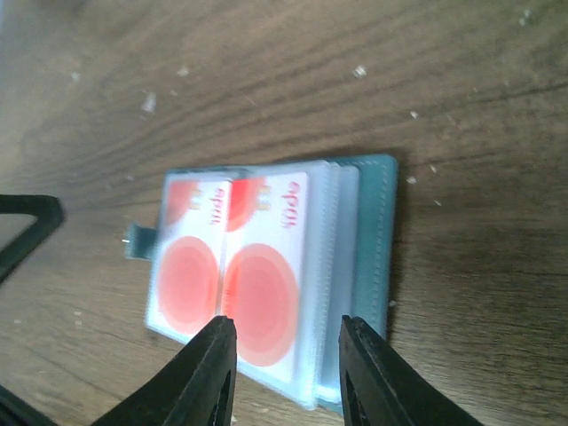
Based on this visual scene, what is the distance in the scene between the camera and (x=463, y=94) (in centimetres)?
13.1

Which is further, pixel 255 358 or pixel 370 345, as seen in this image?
pixel 255 358

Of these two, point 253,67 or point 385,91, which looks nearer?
point 385,91

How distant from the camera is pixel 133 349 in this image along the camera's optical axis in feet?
0.78

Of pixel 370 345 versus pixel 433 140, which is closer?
pixel 370 345

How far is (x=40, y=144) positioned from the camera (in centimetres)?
40.1

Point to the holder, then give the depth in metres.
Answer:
(377,231), 0.132 metres

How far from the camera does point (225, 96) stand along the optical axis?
0.21 meters

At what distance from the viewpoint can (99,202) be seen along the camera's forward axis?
29.3cm

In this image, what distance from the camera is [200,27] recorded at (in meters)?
0.24

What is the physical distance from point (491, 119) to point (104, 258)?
275 millimetres

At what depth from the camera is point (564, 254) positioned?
0.11 metres

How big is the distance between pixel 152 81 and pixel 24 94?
32.3cm

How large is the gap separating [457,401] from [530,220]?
0.07 m

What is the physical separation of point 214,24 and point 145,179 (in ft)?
0.39

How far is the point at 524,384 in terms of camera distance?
10.9 cm

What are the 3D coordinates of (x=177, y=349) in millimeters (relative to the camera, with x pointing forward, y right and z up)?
(209, -63, -83)

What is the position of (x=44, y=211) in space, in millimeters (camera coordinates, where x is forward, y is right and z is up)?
(187, -129, 1)
